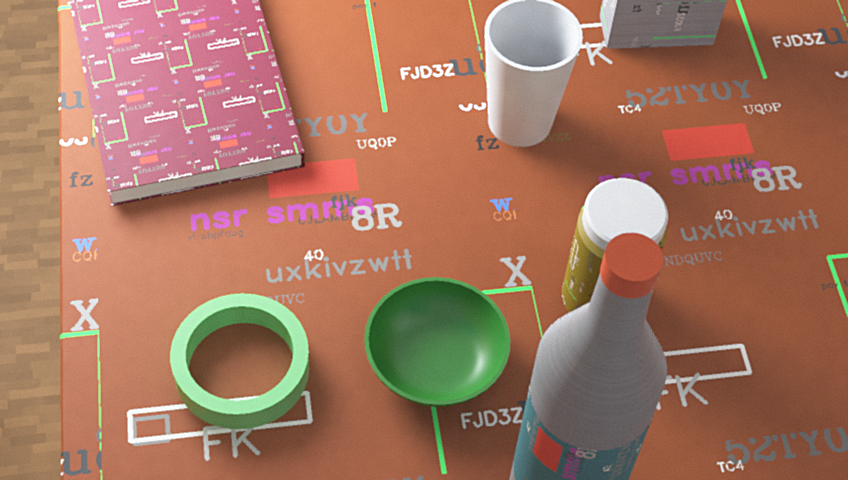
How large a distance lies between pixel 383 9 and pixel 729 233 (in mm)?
352

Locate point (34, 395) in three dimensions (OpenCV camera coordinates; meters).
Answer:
(-0.558, 0.223, 2.053)

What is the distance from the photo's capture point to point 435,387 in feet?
3.359

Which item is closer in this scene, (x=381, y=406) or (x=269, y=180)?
(x=381, y=406)

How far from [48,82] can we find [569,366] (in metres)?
1.750

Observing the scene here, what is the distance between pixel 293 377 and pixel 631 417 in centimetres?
28.1

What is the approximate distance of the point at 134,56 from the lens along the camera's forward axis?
1162mm

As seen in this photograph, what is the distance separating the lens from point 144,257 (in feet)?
3.541

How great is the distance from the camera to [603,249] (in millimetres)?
975

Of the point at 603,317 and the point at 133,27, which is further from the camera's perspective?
the point at 133,27

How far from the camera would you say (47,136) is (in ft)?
7.576

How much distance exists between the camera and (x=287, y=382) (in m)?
0.999

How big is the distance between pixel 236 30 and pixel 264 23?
2.4cm

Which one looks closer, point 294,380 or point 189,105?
point 294,380

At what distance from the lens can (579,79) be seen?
3.914 feet

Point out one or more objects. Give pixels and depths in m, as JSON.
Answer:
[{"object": "bowl", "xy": [437, 341], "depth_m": 1.045}, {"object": "bottle", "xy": [596, 376], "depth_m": 0.794}]

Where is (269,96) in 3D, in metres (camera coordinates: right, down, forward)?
(-0.123, -0.115, 1.145)

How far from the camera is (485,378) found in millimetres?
1018
